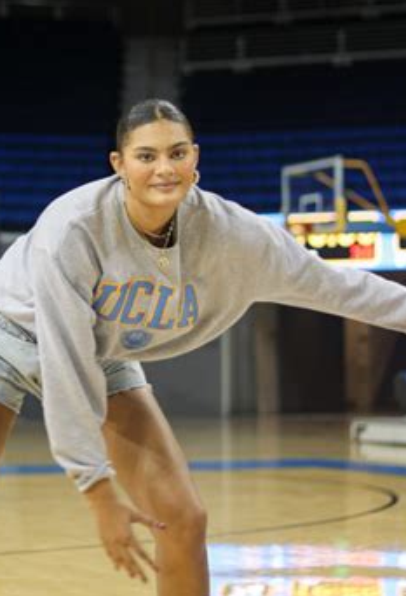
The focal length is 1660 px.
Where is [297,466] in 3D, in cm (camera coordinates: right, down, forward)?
(80, 143, 1411)

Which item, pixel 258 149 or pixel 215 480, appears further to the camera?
pixel 258 149

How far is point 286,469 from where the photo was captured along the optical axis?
45.0ft

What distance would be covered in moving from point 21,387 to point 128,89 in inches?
922

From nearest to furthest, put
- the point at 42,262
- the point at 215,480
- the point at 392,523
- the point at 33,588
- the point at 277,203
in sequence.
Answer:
the point at 42,262 < the point at 33,588 < the point at 392,523 < the point at 215,480 < the point at 277,203

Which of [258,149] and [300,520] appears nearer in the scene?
[300,520]

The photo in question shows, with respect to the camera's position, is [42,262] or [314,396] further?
[314,396]

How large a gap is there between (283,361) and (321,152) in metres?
3.21

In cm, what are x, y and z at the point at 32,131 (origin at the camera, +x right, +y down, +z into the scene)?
(-268, -261, 2613)

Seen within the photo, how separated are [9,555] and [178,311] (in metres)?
4.42

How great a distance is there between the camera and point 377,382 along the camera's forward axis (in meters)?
26.1

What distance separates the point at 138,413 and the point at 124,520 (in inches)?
28.3

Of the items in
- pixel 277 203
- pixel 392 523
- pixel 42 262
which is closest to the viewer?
pixel 42 262

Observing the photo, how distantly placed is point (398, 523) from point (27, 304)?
5925 millimetres

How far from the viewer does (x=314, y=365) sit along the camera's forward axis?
25.7 meters

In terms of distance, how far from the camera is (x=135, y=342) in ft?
12.7

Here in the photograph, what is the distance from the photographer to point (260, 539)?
8.66 metres

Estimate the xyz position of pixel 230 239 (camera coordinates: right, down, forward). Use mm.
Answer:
(64, -135, 3856)

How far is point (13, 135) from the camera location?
2593 cm

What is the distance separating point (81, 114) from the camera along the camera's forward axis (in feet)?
87.5

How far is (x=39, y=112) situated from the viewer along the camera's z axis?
87.1ft

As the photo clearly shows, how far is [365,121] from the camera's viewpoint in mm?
25630

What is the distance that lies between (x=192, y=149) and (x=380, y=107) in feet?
73.6
